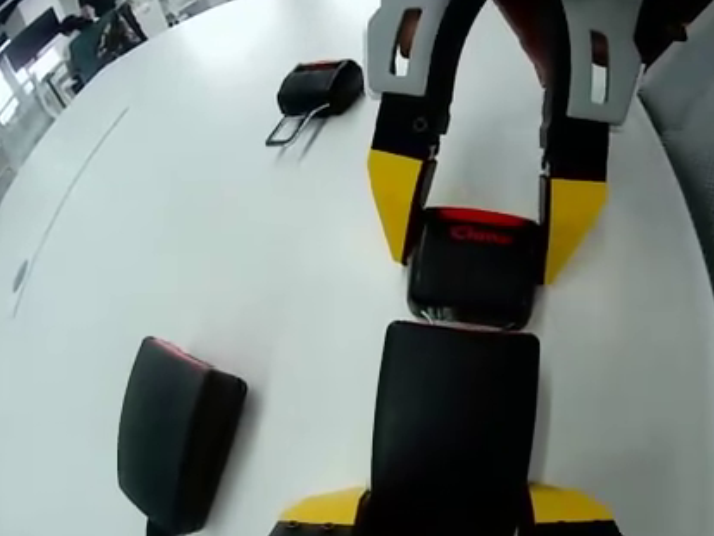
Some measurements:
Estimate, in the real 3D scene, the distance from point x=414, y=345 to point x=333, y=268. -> 69 millimeters
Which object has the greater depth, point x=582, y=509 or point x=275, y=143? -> Point x=275, y=143
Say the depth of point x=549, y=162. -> 112 millimeters
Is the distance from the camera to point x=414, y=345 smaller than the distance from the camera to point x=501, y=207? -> Yes
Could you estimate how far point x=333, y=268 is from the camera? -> 166 millimeters
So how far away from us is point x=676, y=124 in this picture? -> 173 millimeters
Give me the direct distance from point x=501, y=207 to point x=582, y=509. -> 135 millimeters
